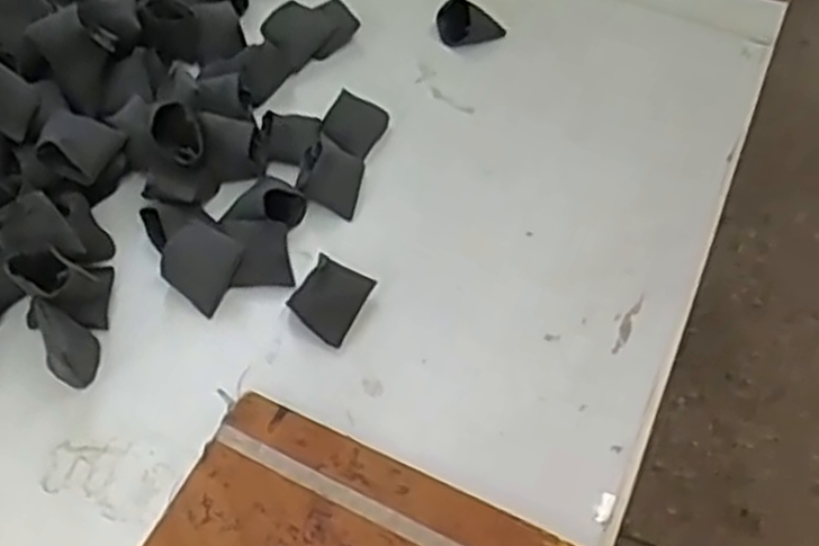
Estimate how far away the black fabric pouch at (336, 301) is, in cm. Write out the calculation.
Opposite edges: (362, 274), (323, 342)
Physical size ~ 4.1 cm
Apparent size = sqrt((362 - 323)**2 + (342 - 274)**2) = 78 px
Focal length ~ 900 px
Distance = focal length * physical size / apparent size = 900 * 4.1 / 78 = 47.3 cm
